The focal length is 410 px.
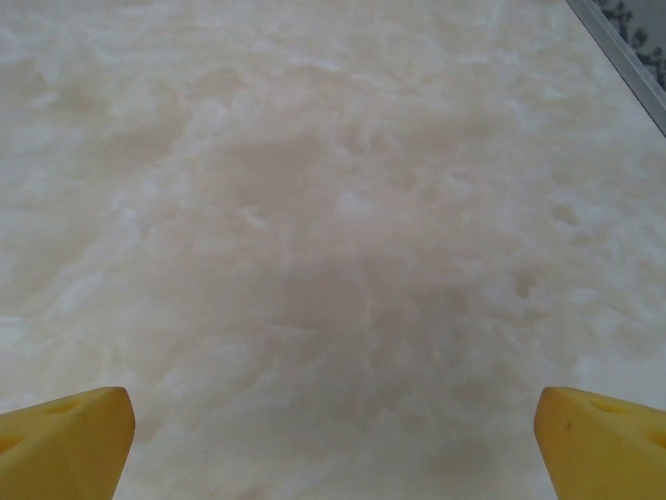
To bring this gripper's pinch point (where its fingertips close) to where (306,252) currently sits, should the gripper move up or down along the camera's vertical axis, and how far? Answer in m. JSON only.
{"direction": "up", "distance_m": 0.036}

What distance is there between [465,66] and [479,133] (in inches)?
2.30

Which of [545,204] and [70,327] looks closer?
[70,327]

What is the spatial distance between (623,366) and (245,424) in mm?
162

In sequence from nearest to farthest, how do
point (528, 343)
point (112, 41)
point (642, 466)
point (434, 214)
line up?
point (642, 466) → point (528, 343) → point (434, 214) → point (112, 41)

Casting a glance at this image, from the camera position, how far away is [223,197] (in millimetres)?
215

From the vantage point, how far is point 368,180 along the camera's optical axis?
220 millimetres

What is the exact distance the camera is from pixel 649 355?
176mm

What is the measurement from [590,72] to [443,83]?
0.097 meters

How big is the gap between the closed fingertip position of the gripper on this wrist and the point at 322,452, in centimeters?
7.8

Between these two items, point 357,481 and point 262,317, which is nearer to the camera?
point 357,481

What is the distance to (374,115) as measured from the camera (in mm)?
242

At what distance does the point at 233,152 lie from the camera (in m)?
0.229

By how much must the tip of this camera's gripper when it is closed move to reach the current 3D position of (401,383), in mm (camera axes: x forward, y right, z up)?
(78, 28, -19)

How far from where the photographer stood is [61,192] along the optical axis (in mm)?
216

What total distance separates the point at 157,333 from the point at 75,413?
0.108 metres

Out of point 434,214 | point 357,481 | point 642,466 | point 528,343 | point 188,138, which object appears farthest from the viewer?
point 188,138

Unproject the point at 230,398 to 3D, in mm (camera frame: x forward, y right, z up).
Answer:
(168, -42, -59)

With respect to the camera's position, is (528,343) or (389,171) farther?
(389,171)

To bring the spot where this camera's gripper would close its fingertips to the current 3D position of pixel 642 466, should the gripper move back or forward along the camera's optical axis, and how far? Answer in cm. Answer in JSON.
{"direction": "back", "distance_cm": 2.9}

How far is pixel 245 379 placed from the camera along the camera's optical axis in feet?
0.563

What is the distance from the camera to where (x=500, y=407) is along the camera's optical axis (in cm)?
16.6

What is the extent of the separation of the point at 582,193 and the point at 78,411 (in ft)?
0.778

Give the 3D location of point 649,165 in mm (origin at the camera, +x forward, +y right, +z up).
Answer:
(225, 176, 50)

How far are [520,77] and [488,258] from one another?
0.136 meters

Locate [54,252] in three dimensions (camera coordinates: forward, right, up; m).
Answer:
(0.200, -0.137, 0.001)

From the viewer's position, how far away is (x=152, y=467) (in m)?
0.156
